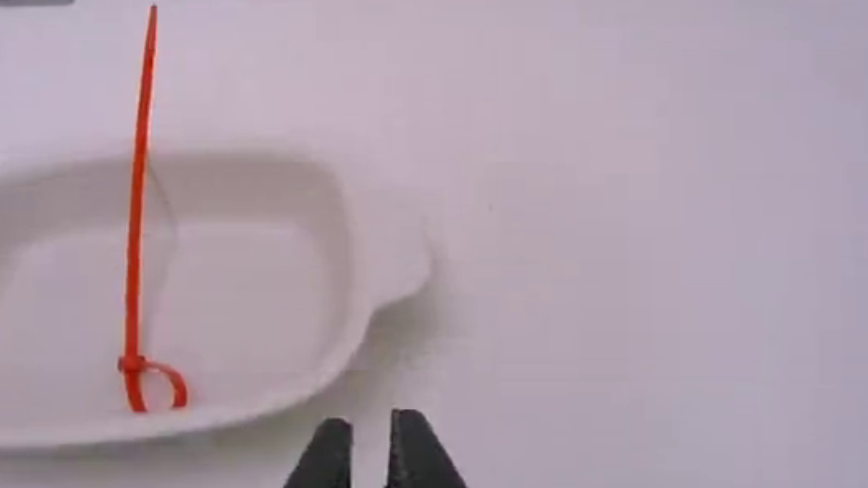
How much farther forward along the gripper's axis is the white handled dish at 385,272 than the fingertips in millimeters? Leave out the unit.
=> 146
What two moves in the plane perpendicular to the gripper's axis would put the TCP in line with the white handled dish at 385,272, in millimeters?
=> right 5, down 57
